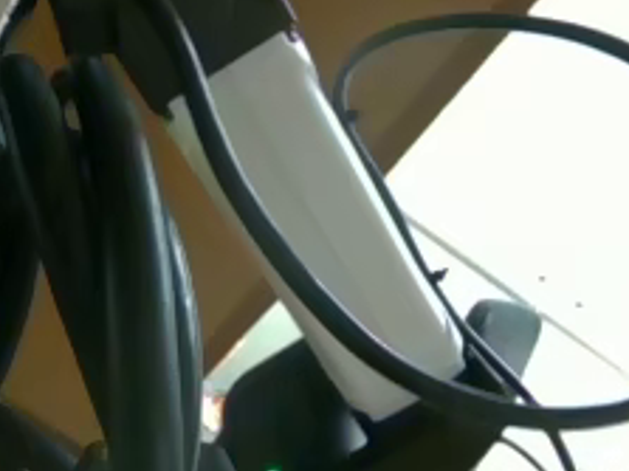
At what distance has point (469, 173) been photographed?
100.80 inches

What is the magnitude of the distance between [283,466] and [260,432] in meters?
0.025

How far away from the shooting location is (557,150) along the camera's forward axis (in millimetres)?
2548

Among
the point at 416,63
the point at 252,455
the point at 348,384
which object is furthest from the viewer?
the point at 416,63

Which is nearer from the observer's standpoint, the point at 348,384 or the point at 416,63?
the point at 348,384

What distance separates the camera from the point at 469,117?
8.154 feet

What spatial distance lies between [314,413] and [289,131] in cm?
15.6

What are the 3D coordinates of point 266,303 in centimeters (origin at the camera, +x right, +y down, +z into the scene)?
(-5.6, 7.4, 102.6)

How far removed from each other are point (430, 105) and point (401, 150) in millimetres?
55

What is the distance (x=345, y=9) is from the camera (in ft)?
3.001

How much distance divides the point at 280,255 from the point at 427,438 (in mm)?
108

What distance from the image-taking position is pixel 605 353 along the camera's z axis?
110.81 inches

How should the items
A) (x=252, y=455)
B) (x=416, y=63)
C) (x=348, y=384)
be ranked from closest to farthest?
(x=348, y=384) < (x=252, y=455) < (x=416, y=63)

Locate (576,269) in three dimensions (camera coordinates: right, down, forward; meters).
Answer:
(0.714, 0.088, 2.703)

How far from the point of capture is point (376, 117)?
0.961 metres

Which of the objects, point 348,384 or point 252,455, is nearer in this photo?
point 348,384

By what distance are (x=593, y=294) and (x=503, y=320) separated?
0.949ft

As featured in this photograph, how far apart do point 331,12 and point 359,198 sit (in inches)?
23.41

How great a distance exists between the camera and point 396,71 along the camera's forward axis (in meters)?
0.945

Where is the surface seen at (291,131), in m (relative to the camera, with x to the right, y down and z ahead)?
(-0.009, -0.038, 0.332)

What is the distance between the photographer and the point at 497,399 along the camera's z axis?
398 mm

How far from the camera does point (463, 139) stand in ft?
8.254

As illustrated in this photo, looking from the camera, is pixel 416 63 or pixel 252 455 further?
pixel 416 63
